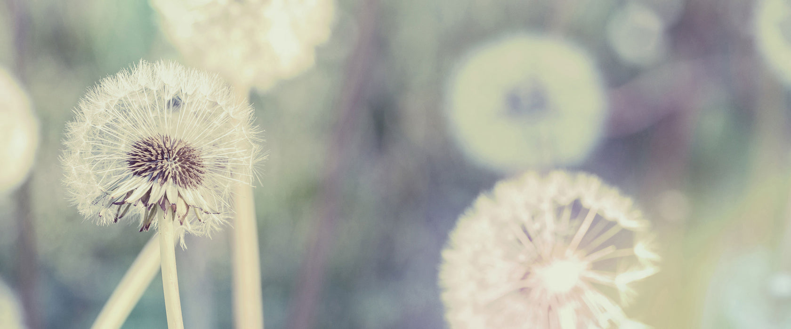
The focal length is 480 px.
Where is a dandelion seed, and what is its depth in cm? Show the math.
Position in the image: (160, 148)
Edge pixels: (61, 158), (258, 139)
Apparent size = √((258 - 61)² + (158 - 139)²) = 198 px
Real size ≈ 4.4 cm
Distance from the camera = focal length × real size / apparent size = 480 × 4.4 / 198 = 10.7 cm
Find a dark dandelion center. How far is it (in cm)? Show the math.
Position in the image: (166, 161)
Edge pixels: (127, 152), (205, 170)
Apparent size = √((205 - 127)² + (170 - 152)²) = 80 px
Real size ≈ 1.6 cm
Distance from the camera = focal length × real size / apparent size = 480 × 1.6 / 80 = 9.6 cm
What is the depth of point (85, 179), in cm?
10.7
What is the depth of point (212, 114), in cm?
11.5
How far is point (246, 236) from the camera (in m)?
0.142
